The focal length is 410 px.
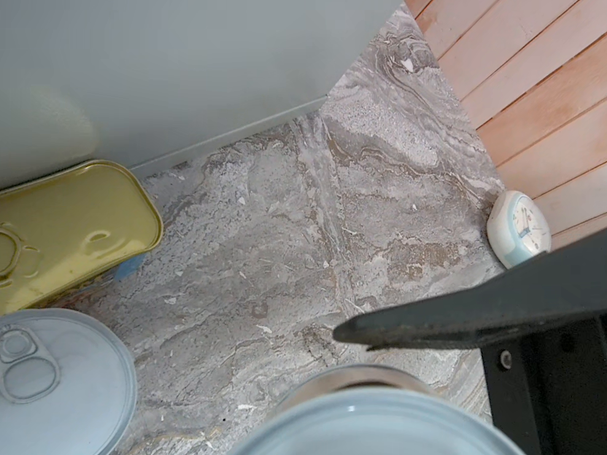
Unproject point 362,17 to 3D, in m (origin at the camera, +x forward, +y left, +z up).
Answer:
(0.300, -0.044, 0.135)

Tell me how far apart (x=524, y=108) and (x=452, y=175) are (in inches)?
7.64

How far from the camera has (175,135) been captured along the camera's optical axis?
0.294m

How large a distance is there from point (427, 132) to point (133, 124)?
14.14 inches

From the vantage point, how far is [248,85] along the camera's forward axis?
0.965 feet

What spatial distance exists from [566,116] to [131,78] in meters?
0.566

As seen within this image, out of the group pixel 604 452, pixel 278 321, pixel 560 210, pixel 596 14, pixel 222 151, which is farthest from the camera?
pixel 560 210

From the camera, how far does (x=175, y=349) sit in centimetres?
28.7

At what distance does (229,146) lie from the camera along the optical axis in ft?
1.199

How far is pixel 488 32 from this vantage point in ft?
1.930

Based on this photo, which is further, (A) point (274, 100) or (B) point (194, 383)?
(A) point (274, 100)

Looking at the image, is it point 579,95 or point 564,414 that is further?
point 579,95

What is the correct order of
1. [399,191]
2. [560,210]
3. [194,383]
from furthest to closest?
[560,210] → [399,191] → [194,383]

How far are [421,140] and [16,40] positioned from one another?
41.4 centimetres

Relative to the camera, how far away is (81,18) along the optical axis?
0.168 m

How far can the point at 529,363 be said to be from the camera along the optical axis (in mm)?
128

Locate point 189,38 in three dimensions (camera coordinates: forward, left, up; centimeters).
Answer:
(21.3, 5.0, 8.0)

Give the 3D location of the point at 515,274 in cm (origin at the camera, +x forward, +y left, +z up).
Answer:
(9.7, -5.4, -1.1)

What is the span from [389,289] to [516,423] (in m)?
0.264

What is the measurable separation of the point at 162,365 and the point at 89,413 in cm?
7.7

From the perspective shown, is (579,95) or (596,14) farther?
(579,95)

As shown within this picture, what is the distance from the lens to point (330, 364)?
1.093ft

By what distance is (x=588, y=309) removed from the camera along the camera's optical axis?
0.090 m
